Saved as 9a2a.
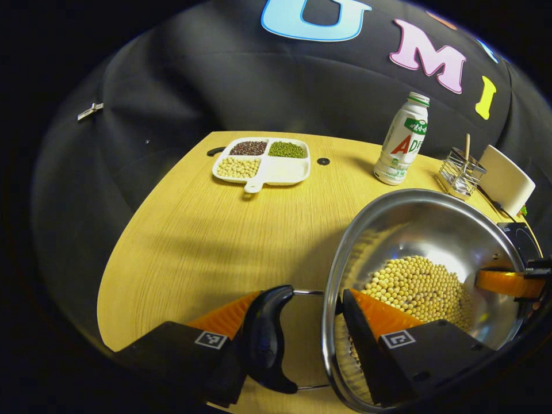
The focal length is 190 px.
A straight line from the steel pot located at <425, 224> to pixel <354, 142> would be 0.346 metres long.
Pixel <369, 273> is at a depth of 0.162 metres.
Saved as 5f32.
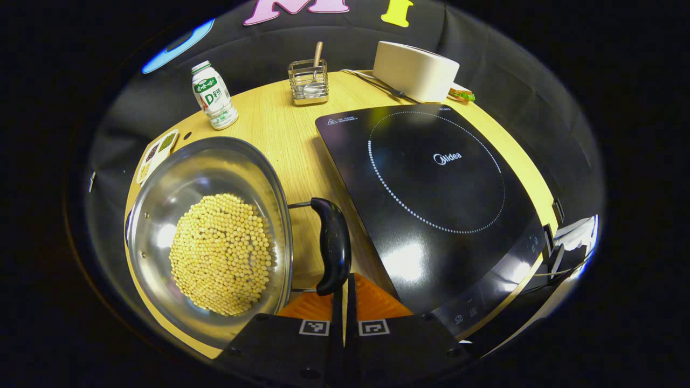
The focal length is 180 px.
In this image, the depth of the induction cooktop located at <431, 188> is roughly 0.159 metres.
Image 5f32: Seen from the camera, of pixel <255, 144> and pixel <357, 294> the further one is pixel <255, 144>.
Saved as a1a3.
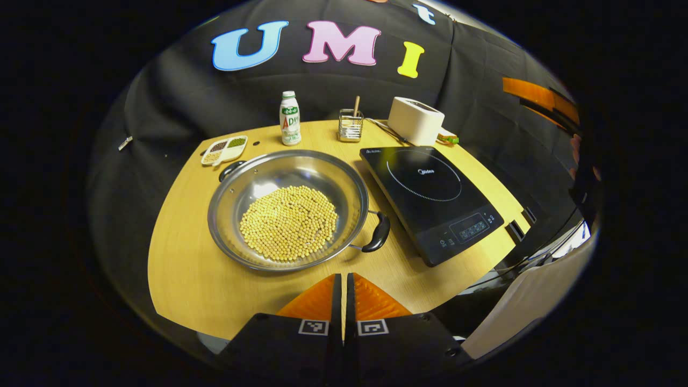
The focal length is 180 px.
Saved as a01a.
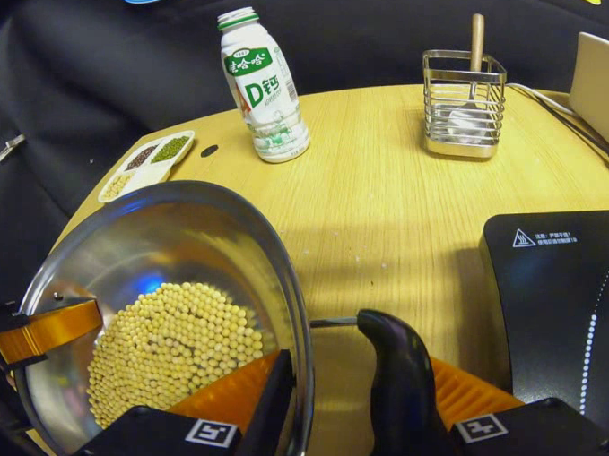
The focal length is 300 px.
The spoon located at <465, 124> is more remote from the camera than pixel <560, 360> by 0.145 metres.
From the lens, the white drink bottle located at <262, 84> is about 0.241 metres away.
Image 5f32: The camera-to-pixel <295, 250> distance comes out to 0.171 metres.
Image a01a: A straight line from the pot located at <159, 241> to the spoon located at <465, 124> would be 0.291 metres long.
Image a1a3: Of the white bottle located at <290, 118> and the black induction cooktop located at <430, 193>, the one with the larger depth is the white bottle.
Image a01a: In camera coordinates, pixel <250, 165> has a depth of 0.326 metres.
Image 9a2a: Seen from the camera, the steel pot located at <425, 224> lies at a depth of 0.170 metres.
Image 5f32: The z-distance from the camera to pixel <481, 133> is 0.209 metres.
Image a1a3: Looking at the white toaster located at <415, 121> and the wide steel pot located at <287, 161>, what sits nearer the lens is the wide steel pot.
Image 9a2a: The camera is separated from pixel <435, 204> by 0.155 metres.
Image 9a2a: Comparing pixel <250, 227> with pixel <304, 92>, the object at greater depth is pixel <304, 92>.
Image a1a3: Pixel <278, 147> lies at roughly 0.518 metres from the camera.
